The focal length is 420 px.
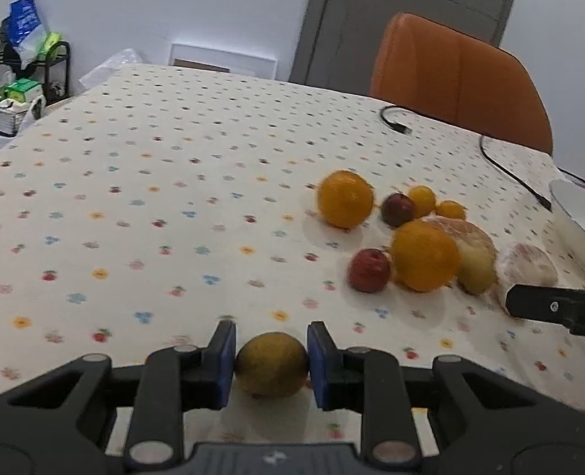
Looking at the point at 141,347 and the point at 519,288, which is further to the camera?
the point at 519,288

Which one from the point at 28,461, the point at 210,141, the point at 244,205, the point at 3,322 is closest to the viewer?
the point at 28,461

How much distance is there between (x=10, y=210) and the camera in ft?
0.66

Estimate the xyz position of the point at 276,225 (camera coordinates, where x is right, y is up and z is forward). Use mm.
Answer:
(-10, 8, 256)

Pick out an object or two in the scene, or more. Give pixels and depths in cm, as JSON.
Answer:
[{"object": "dotted table", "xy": [111, 224], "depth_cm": 21.7}]

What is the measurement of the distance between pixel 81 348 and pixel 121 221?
3.59 inches

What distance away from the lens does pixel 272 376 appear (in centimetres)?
13.0

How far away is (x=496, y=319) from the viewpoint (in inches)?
8.95

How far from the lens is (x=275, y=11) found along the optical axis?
1.52 m

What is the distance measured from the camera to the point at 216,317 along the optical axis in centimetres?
18.3

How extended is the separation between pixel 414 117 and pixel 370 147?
20.3 centimetres

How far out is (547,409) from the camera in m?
0.07

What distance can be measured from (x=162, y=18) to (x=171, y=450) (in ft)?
5.87

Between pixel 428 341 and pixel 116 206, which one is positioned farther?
pixel 116 206

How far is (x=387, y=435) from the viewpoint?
0.07 meters

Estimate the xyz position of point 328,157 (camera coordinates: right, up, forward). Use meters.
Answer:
(0.032, 0.071, 0.365)

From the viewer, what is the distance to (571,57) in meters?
1.12

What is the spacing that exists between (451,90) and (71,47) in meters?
1.60
